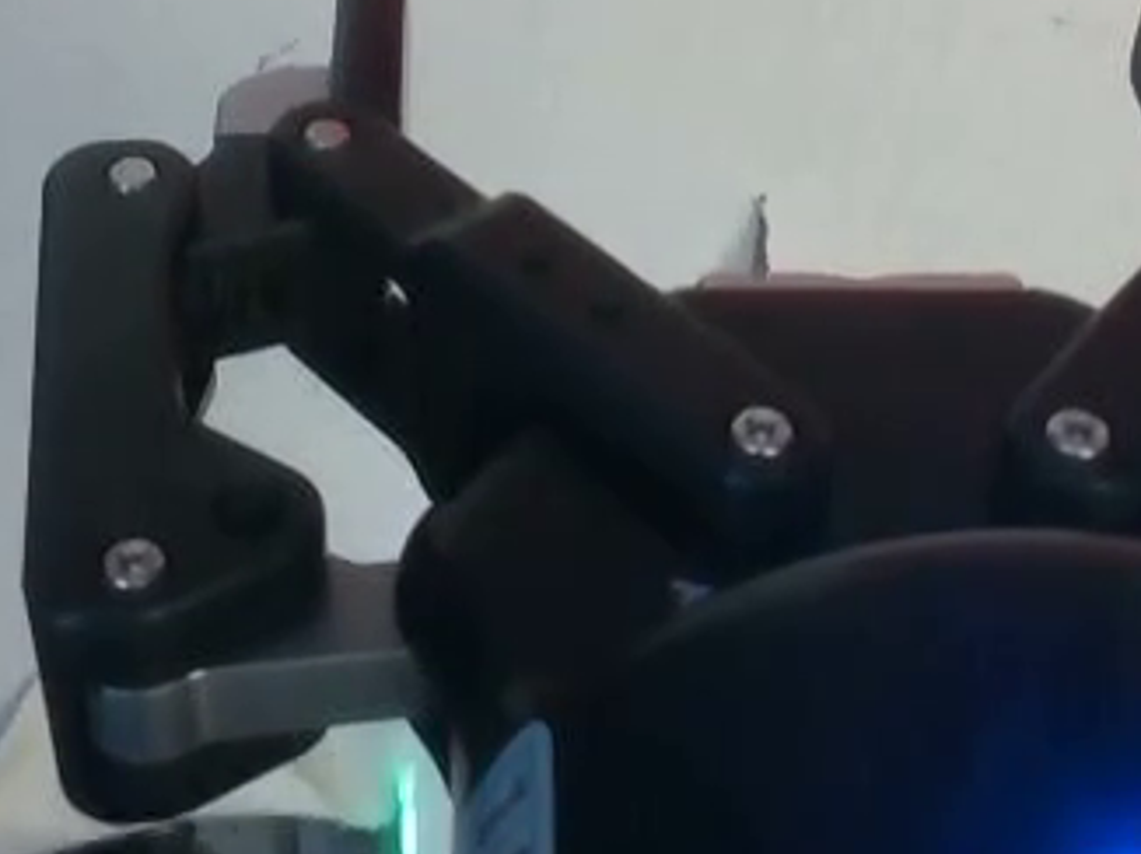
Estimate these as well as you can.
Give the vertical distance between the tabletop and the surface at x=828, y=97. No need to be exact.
0 mm.

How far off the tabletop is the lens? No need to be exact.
504 mm.

